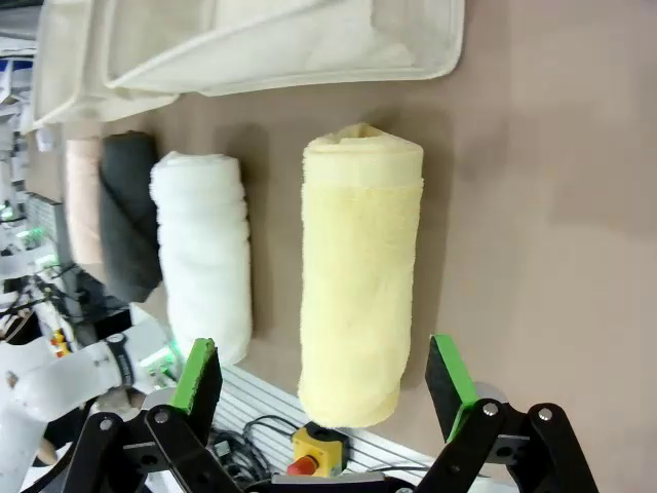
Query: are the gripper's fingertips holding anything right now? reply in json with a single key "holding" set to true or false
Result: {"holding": false}
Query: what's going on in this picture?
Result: a gripper with black and green fingers is open in front of a row of rolled-up towels on a brownish table, with pale bins nearby and robot equipment off to the side.
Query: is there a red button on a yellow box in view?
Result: yes, there's a yellow box with a red button near the bottom.
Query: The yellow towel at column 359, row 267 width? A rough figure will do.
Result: Just about 7 cm.
